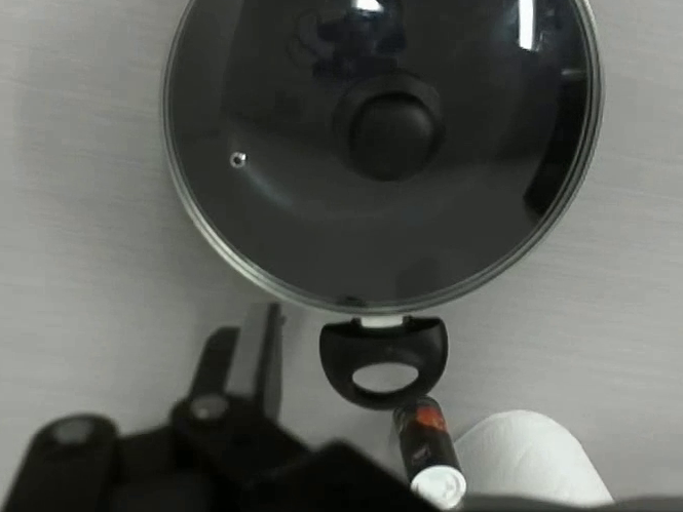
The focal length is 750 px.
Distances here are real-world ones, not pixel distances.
The point at (228, 477) and the point at (110, 44) sit about 47.1cm from each other.
The camera is separated from the point at (625, 306) by 61.4cm.
Of the point at (151, 298) and the point at (501, 224), the more remote from the camera is the point at (151, 298).
The camera sees the point at (24, 194) at a depth of 55.6cm.
In this image, the depth of the point at (228, 477) is roughly 10.2cm.
The point at (151, 298) and the point at (342, 500) sit about 52.7cm from each other.
The range from the camera to the point at (342, 500) is 8.9cm.
